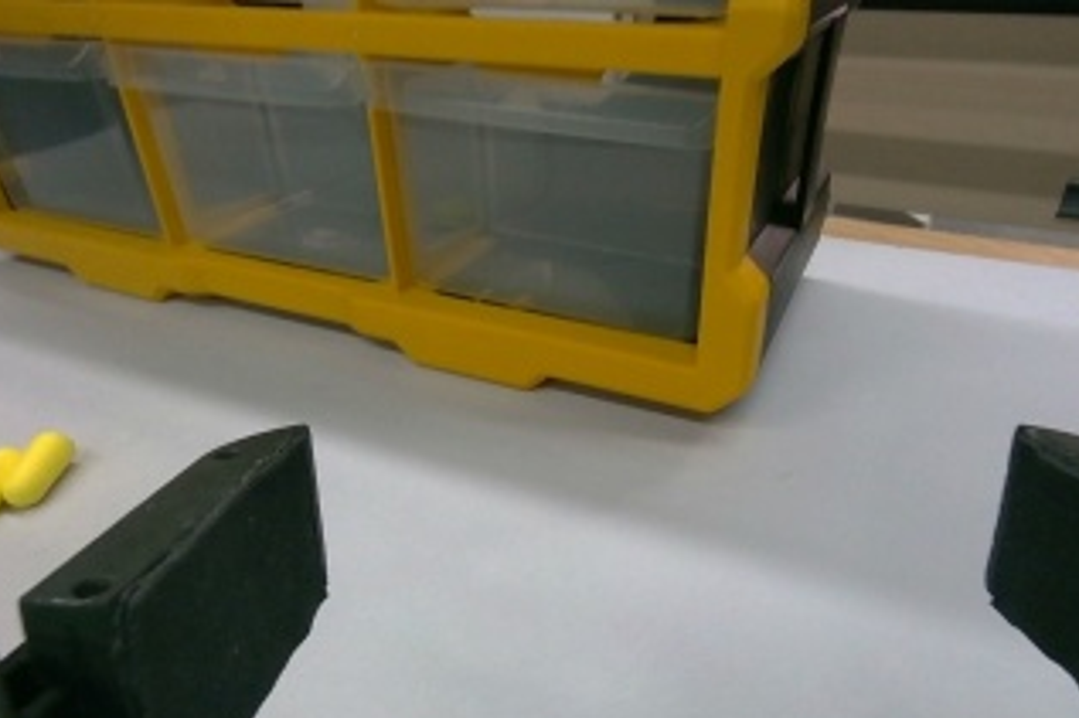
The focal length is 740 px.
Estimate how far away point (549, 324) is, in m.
0.255
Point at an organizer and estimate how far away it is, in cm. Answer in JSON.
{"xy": [505, 182], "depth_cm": 24.5}
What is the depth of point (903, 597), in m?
0.183
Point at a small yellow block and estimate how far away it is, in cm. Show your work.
Location: (39, 467)
Opposite edges: (14, 506), (61, 436)
Size in pixels = √((61 - 14)² + (506 - 436)²) = 84 px
Real size ≈ 2.5 cm
Distance from the camera = focal length · real size / size in pixels = 740 · 2.5 / 84 = 22.0 cm
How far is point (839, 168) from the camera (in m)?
1.280
